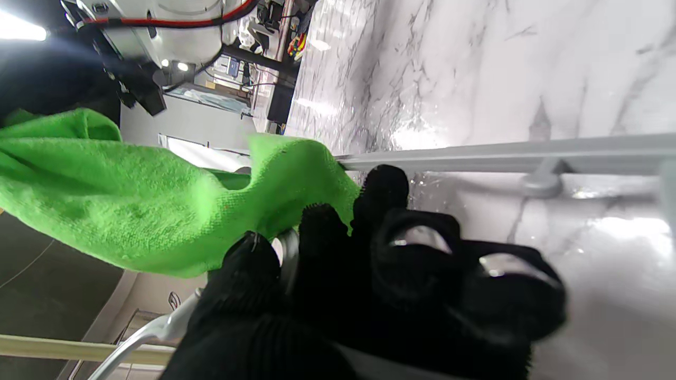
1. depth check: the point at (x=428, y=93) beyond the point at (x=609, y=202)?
yes
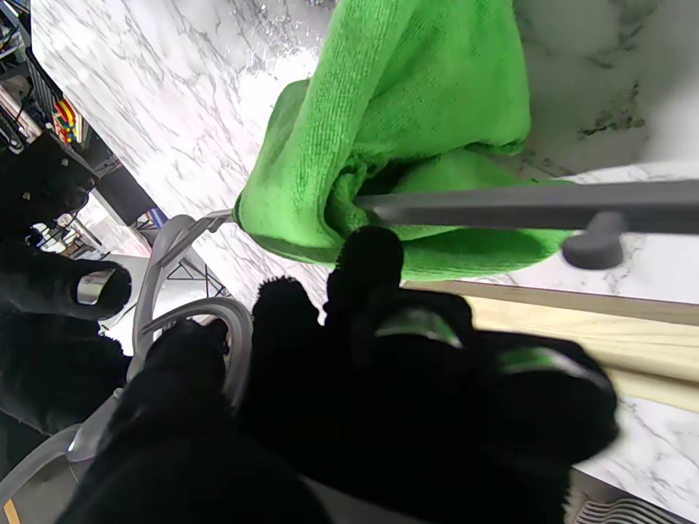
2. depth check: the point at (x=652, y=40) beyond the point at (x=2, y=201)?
no
